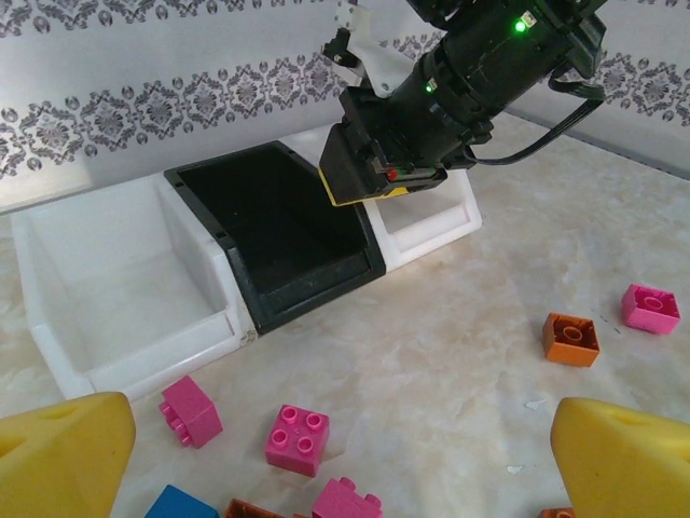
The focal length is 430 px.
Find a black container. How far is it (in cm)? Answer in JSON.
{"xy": [300, 250], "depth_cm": 41.8}
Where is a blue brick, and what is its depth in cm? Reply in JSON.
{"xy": [180, 501], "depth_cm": 21.5}
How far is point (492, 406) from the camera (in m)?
0.292
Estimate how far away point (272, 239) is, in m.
0.432
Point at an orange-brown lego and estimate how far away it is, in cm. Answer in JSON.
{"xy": [571, 344], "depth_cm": 31.2}
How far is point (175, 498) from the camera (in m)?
0.216
